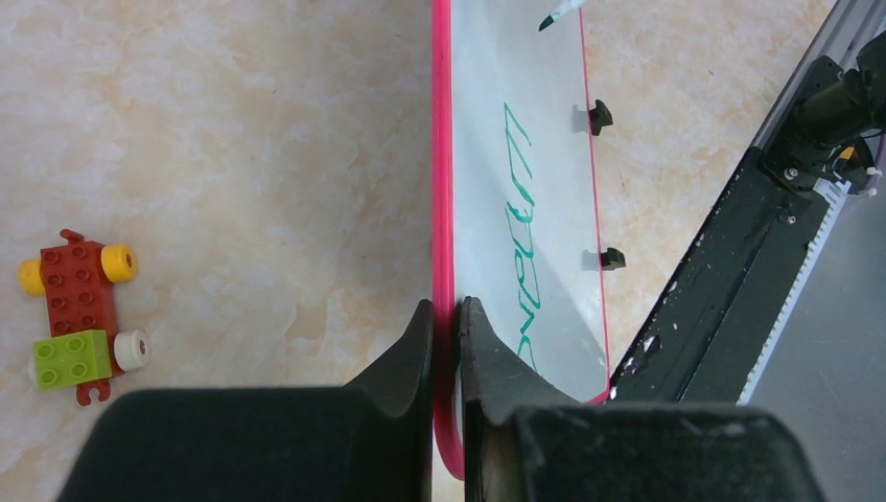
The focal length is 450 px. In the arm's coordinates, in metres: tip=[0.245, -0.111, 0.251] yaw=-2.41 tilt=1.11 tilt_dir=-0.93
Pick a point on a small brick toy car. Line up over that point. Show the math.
Small brick toy car: at (90, 352)
Spot straight below the gripper: (395, 339)
Gap right in the picture: about -0.197 m
Gap up in the picture: about -0.015 m
Picture right, in the arm's axes = (cos(yaw), sin(yaw)) = (cos(-2.41), sin(-2.41)) = (-0.744, -0.668)
Picture up, in the arm's axes = (-sin(yaw), cos(yaw)) = (0.668, -0.744)
Move = gap right * picture right + gap up * picture up = -0.197 * (-0.744, -0.668) + (-0.015) * (0.668, -0.744) = (0.137, 0.143) m
Target = tip + move = (0.245, -0.111) + (0.137, 0.143) = (0.382, 0.032) m
Length of the move = sqrt(0.137^2 + 0.143^2) = 0.198 m
Lined up before the move (within 0.02 m)? 0.198 >= 0.02, so no
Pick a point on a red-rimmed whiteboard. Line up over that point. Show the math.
Red-rimmed whiteboard: at (515, 198)
Spot straight below the gripper: (395, 339)
Gap right in the picture: about 0.040 m
Gap up in the picture: about 0.058 m
Picture right, in the arm's axes = (cos(yaw), sin(yaw)) = (cos(-2.41), sin(-2.41)) = (-0.744, -0.668)
Picture up, in the arm's axes = (-sin(yaw), cos(yaw)) = (0.668, -0.744)
Move = gap right * picture right + gap up * picture up = 0.040 * (-0.744, -0.668) + 0.058 * (0.668, -0.744) = (0.009, -0.070) m
Target = tip + move = (0.245, -0.111) + (0.009, -0.070) = (0.254, -0.181) m
Length of the move = sqrt(0.009^2 + (-0.070)^2) = 0.071 m
Lined up before the move (within 0.02 m)? 0.071 >= 0.02, so no
